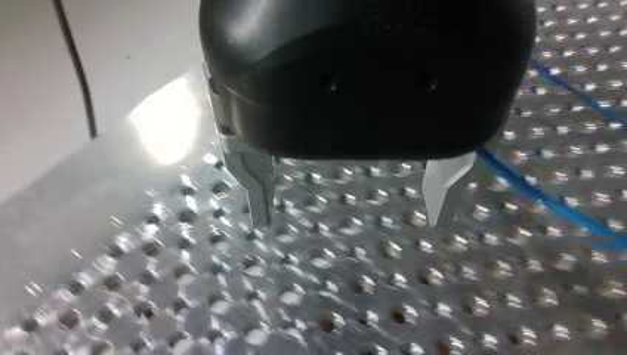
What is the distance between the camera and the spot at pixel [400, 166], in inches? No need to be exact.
9 inches
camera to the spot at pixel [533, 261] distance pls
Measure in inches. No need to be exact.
7 inches
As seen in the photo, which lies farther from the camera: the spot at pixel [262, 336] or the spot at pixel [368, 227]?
The spot at pixel [368, 227]
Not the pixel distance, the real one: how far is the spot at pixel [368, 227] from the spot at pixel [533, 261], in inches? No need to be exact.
3 inches
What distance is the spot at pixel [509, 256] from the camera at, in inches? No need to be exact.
7 inches
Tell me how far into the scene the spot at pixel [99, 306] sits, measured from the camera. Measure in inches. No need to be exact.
7 inches
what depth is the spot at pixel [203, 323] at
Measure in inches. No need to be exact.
7 inches
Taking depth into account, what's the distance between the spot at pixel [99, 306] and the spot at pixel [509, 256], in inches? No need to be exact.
7 inches
